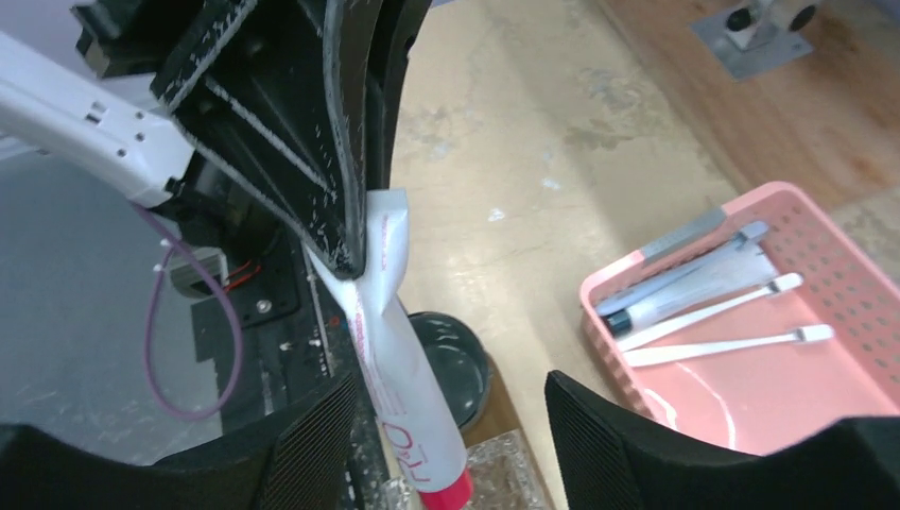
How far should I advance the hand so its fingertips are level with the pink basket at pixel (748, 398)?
Roughly 12.7 centimeters ahead of the tips.
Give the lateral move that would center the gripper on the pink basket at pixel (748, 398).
25.7 centimeters right, approximately.
